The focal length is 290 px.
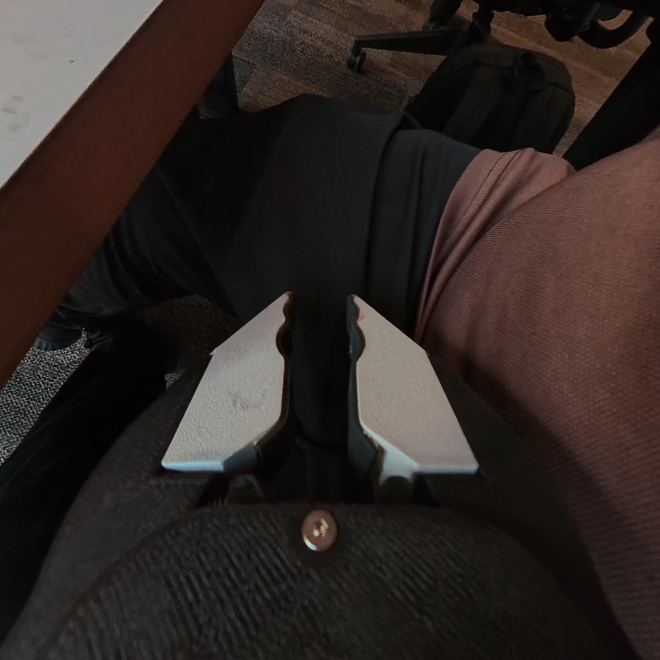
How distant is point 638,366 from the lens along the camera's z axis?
0.09 m

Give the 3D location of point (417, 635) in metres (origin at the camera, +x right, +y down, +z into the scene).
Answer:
(0.012, 0.041, 0.040)

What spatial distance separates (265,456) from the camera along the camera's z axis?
0.07 m

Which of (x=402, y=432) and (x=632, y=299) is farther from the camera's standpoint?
(x=632, y=299)

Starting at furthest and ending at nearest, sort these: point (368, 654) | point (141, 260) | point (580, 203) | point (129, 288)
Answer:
point (129, 288) > point (141, 260) > point (580, 203) > point (368, 654)

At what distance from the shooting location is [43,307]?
8.0 centimetres

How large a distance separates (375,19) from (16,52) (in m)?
1.55

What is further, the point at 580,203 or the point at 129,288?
the point at 129,288

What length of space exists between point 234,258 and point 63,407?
0.31 m

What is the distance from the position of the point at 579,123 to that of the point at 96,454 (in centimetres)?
178.1

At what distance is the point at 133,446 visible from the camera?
0.218 feet

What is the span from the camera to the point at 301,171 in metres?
0.19

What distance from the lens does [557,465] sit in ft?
0.33

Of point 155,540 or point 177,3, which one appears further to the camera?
point 177,3

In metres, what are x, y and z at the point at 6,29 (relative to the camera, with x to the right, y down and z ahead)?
(-0.081, -0.076, 0.070)

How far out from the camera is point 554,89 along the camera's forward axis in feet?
1.67

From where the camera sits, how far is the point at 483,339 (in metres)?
0.13

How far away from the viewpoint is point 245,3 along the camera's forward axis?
11.8cm

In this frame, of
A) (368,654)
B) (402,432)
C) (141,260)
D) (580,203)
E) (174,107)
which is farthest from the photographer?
(141,260)

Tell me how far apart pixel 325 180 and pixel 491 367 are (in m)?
0.15

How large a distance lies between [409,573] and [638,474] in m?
0.09

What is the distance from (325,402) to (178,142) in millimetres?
216

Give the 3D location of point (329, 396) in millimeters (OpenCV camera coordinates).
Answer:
(-1, 36, 163)
